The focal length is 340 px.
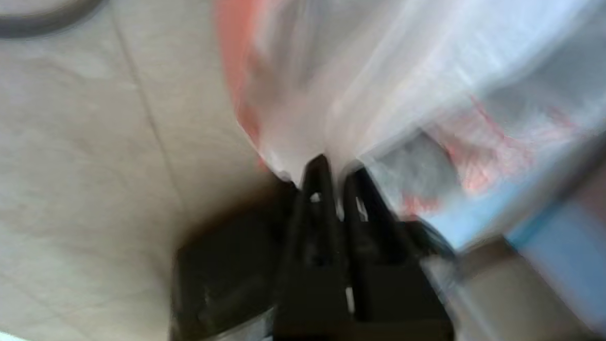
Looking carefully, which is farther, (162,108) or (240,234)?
(240,234)

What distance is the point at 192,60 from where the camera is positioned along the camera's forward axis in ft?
1.32

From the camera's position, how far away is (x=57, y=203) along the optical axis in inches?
18.83

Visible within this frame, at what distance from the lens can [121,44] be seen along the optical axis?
0.37m

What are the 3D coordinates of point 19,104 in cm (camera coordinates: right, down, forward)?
(-31.9, -7.4, 37.6)

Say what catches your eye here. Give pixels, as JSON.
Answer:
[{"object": "new bag", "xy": [307, 94]}]

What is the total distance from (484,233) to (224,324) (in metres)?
1.02

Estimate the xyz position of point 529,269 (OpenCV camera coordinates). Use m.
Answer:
(0.904, 0.396, 1.293)

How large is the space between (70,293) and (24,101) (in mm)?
422

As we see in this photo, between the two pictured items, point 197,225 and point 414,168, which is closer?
point 414,168

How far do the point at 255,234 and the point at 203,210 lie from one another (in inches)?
5.00

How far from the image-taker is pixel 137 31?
1.184 feet

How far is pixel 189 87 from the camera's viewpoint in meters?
0.42

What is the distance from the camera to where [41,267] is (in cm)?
55.4

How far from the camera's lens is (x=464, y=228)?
3.375 feet

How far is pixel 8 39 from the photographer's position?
326 millimetres

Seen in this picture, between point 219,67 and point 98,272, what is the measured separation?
0.46 m

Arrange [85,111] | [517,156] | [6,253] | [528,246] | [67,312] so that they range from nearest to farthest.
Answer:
[517,156]
[85,111]
[6,253]
[67,312]
[528,246]
